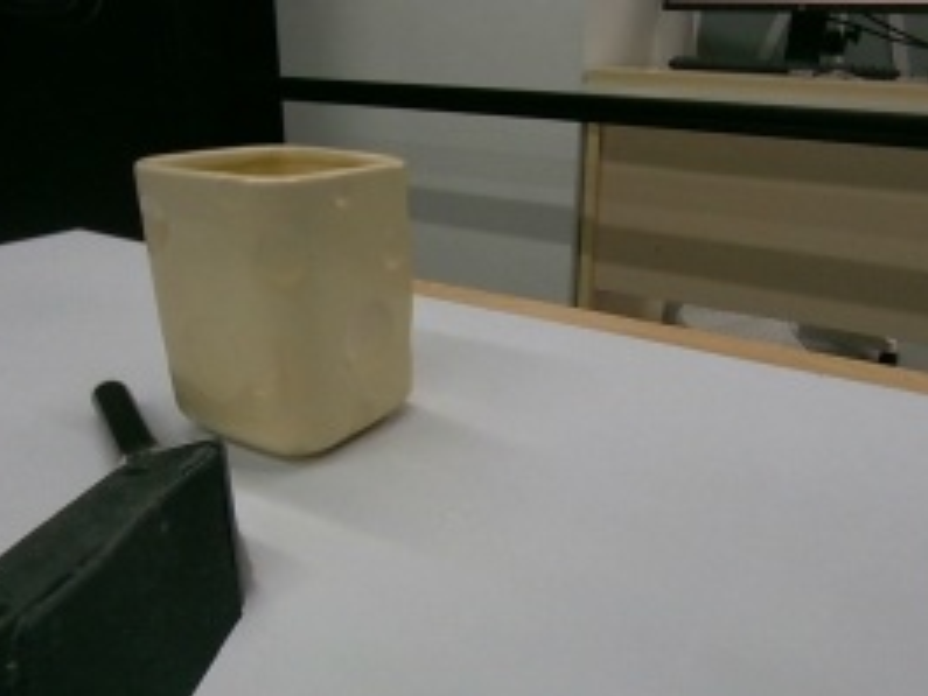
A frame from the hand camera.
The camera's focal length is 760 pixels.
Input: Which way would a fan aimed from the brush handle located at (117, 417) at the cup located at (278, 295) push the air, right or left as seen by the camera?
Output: right
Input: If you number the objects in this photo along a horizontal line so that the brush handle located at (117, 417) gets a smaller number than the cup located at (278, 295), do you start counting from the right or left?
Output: left
